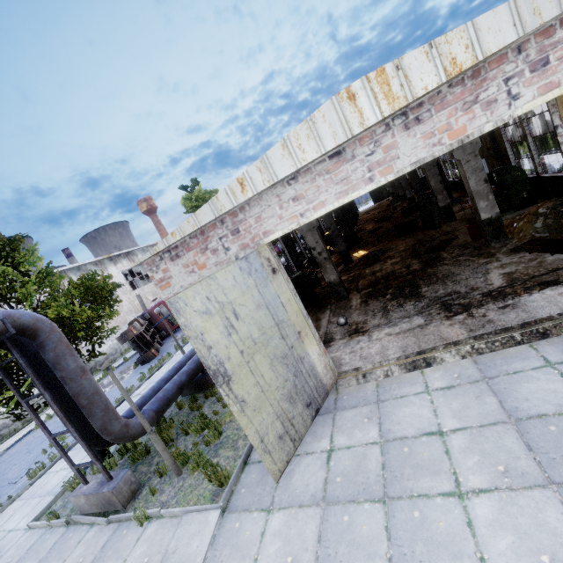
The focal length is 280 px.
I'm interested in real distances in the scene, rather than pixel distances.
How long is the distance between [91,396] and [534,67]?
36.1 ft

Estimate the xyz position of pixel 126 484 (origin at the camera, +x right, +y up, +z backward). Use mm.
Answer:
(-3768, -4921, -6832)

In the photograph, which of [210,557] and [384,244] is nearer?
[210,557]

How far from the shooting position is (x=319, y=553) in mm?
3854

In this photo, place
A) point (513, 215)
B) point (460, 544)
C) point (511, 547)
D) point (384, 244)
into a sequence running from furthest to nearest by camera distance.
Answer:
point (384, 244)
point (513, 215)
point (460, 544)
point (511, 547)

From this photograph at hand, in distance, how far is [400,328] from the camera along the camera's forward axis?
7965 mm

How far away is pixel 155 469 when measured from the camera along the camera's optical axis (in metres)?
6.98

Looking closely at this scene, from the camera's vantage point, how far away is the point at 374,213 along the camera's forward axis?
3738cm

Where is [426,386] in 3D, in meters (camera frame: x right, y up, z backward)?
(2.92, -2.12, -5.69)

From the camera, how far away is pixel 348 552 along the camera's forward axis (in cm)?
370

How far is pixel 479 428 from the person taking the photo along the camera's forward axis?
14.4ft

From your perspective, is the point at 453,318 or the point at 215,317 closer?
the point at 215,317

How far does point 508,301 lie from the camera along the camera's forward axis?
6.77 metres

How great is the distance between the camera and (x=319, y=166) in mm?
5703

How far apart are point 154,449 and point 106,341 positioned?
23.3 meters

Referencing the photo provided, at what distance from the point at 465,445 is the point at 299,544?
9.38ft

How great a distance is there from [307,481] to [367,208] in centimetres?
4864

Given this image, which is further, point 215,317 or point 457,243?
point 457,243

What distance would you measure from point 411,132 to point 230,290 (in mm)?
4412

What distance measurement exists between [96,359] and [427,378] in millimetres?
29219

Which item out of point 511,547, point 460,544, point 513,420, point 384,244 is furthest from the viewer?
point 384,244

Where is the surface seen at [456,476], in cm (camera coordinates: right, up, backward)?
(245, -271, -392)

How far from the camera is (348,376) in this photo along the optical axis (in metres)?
7.04
